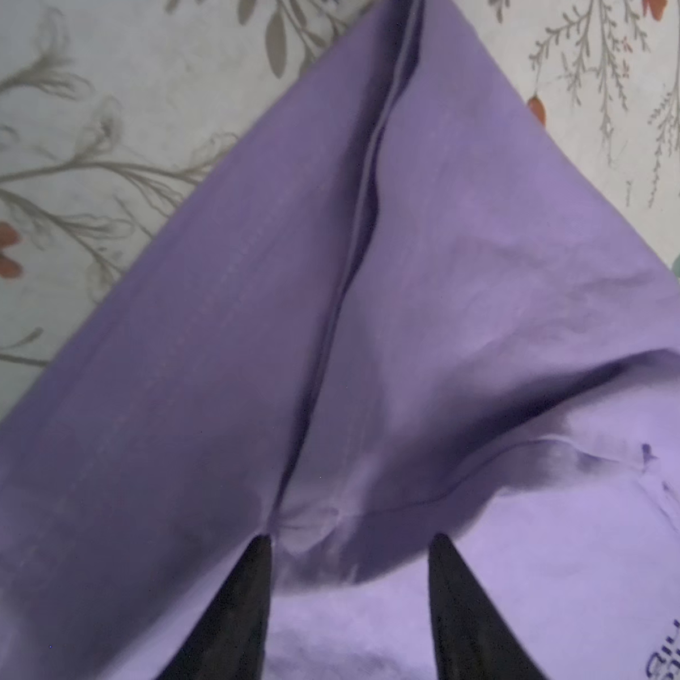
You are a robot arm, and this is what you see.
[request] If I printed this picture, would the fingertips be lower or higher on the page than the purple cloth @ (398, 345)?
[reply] In the picture, the fingertips appear lower than the purple cloth @ (398, 345).
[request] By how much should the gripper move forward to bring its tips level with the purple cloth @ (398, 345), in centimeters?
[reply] 4.0 cm.
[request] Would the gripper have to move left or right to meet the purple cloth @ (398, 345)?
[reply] Looks like right.
